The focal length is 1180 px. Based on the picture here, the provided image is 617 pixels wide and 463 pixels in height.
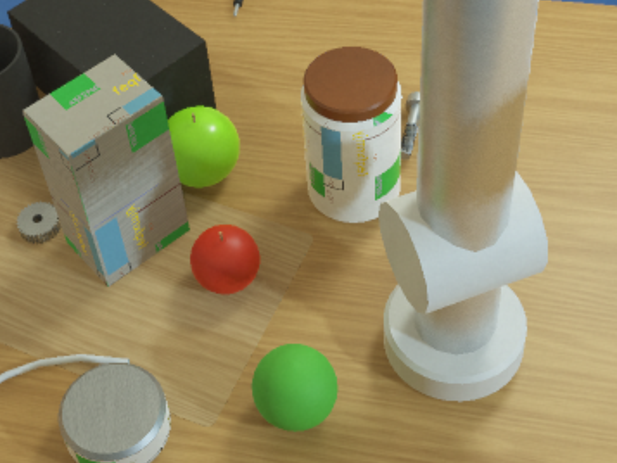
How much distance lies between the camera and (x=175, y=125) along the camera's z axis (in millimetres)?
1057

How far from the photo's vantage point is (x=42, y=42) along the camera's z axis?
3.581ft

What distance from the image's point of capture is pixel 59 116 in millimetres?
917

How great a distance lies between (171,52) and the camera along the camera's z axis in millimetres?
1070

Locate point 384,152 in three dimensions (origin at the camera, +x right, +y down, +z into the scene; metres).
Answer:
(0.064, -0.066, 0.996)

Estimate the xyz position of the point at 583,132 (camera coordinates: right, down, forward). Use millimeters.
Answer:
(256, -93, 1116)

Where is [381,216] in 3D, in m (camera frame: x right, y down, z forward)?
(0.054, -0.011, 0.883)

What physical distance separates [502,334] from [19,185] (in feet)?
1.547

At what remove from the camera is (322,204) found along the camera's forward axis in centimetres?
105.6

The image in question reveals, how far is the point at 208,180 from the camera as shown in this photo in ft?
3.495

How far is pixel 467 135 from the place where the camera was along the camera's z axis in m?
0.733

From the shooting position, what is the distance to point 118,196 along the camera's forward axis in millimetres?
965

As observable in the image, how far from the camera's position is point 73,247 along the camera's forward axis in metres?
1.056
